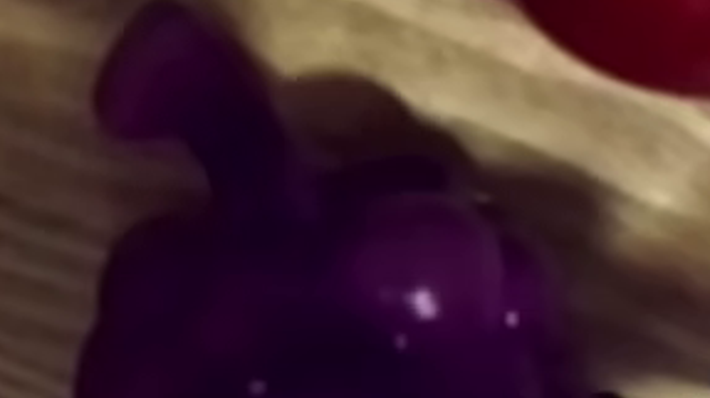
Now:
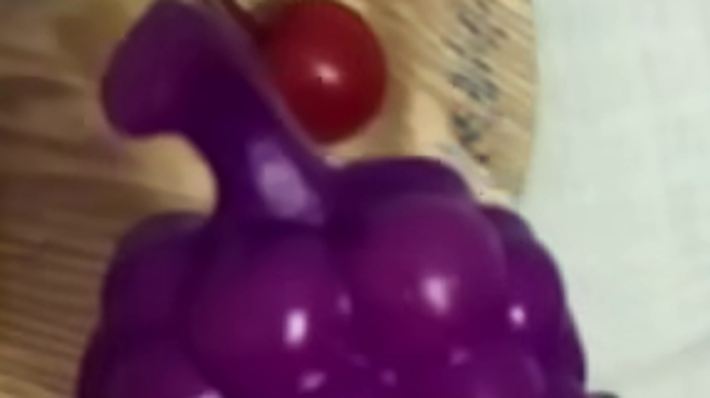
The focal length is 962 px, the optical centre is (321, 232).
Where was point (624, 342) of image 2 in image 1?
out of view
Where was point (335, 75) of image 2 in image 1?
out of view
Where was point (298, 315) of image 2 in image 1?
moved
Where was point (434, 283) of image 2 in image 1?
moved
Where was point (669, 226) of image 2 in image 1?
out of view
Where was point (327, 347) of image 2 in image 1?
moved
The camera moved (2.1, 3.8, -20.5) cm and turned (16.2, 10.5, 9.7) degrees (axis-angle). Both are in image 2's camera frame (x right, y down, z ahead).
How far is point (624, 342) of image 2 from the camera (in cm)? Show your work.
Same point in image 1: out of view, so can't triangulate
Depth ≈ 39.5 cm
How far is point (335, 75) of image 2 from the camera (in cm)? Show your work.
Same point in image 1: out of view, so can't triangulate
Depth ≈ 29.9 cm
